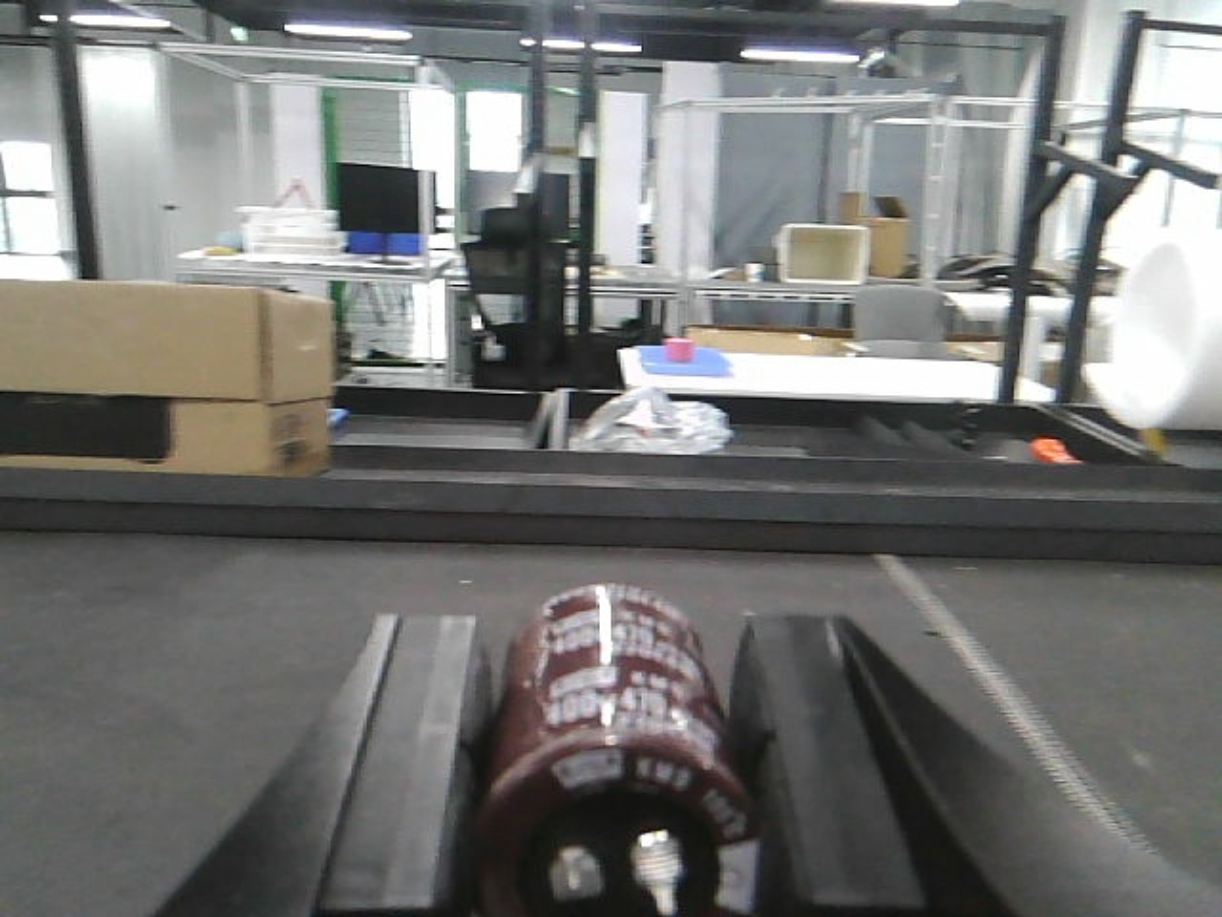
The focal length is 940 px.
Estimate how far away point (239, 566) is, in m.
1.010
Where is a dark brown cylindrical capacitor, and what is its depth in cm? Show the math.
Location: (617, 810)
Edge pixels: (493, 750), (728, 750)
Span in the image = 728 - 493 = 235 px
Actual span ≈ 2.4 cm
Distance = focal length × actual span / span in the image = 940 × 2.4 / 235 = 9.6 cm
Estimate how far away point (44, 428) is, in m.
0.991
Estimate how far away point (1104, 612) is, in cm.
95.9
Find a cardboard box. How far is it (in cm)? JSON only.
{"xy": [142, 377], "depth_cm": 97.5}
